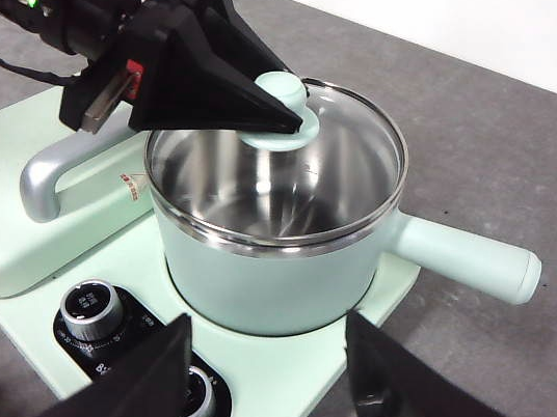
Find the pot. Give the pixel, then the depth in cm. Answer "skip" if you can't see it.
(x=269, y=280), 25.0 centimetres
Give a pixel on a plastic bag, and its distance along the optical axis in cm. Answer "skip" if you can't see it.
skip
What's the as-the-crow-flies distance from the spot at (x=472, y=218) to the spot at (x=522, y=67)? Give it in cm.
28.9
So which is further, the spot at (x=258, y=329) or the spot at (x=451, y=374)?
spot at (x=451, y=374)
